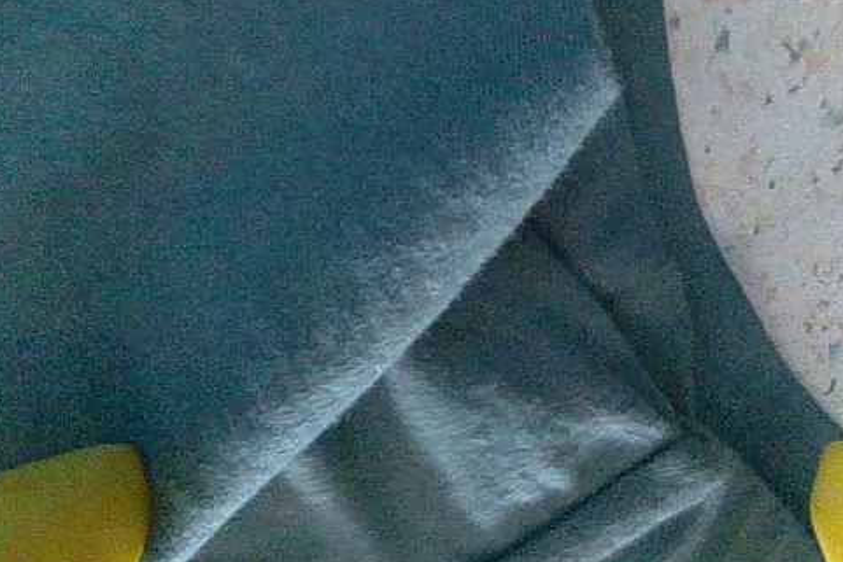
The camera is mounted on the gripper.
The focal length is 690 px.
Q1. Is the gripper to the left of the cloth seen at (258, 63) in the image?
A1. no

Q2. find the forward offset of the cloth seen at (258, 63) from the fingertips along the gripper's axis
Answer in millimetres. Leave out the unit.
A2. 37

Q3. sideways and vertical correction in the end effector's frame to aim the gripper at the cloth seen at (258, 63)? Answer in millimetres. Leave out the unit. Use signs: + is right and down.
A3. -34, -48

